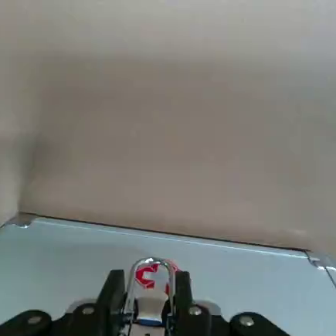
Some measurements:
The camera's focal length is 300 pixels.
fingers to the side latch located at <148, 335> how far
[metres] Around 0.027 m, I'd say.
